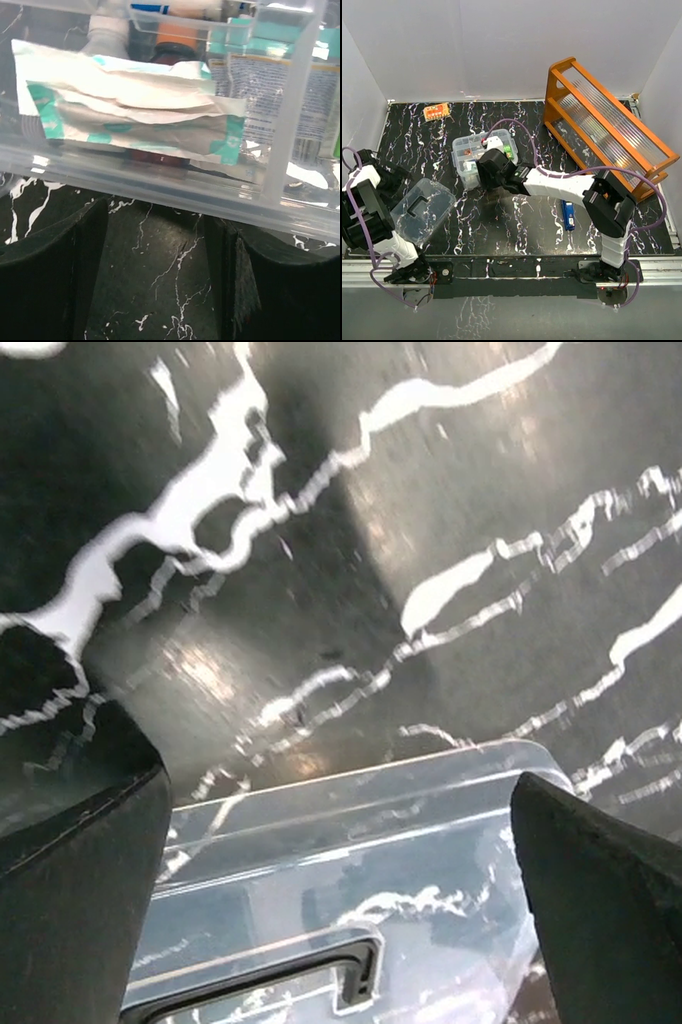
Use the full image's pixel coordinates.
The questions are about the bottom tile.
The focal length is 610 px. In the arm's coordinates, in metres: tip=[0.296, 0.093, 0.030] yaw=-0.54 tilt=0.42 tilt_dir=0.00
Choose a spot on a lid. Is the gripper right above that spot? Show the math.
Lid: at (385, 861)
Where the gripper would land: (317, 744)
Error right in the picture ≈ 0.021 m
Error up in the picture ≈ -0.058 m
Picture right, in the arm's axes = (cos(yaw), sin(yaw)) = (cos(-0.54), sin(-0.54)) = (0.858, -0.514)
Picture up, in the arm's axes = (-sin(yaw), cos(yaw)) = (0.514, 0.858)
Move = error right × picture right + error up × picture up = 0.021 × (0.858, -0.514) + (-0.058) × (0.514, 0.858) = (-0.012, -0.061) m
New position = tip + move = (0.296, 0.093) + (-0.012, -0.061) = (0.284, 0.032) m
Length of the move = √((-0.012)² + (-0.061)²) = 0.062 m
Lined up (within 0.02 m)? 0.062 ≥ 0.02, so no
